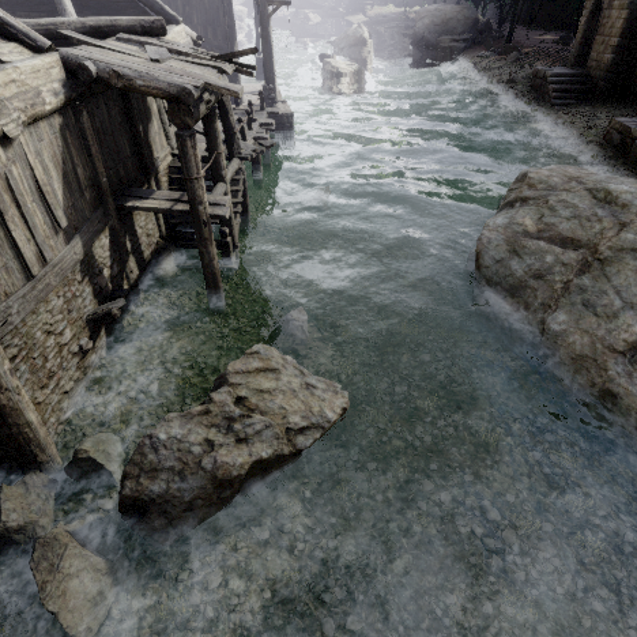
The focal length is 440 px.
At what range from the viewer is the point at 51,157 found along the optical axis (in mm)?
8222

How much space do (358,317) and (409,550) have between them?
246 inches

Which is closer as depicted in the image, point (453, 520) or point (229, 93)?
point (453, 520)

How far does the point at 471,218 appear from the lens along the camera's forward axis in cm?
1676

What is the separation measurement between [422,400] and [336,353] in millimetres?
2398

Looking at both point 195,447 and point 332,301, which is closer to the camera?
point 195,447

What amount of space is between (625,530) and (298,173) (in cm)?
1768

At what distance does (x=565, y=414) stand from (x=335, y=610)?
20.3 ft

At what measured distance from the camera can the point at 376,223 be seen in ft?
54.2

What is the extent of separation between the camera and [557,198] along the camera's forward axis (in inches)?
452

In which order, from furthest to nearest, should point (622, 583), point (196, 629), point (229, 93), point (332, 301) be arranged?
point (332, 301)
point (229, 93)
point (622, 583)
point (196, 629)

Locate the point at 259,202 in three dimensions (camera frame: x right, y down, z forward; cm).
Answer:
(-235, -460, 1760)

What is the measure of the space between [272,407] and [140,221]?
7.46 m

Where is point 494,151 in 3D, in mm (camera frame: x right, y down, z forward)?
(9111, -8554, 22809)

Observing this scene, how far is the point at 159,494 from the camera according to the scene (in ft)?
20.8

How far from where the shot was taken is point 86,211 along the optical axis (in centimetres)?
937

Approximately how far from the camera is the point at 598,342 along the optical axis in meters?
8.99

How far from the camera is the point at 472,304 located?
1225cm

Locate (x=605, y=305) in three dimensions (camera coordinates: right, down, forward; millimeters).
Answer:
(6156, -259, 9330)

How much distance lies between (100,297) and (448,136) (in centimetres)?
2227

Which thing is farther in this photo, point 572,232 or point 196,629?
point 572,232

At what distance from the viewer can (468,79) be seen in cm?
3583

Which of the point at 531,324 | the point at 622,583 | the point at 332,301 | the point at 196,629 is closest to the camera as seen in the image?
the point at 196,629
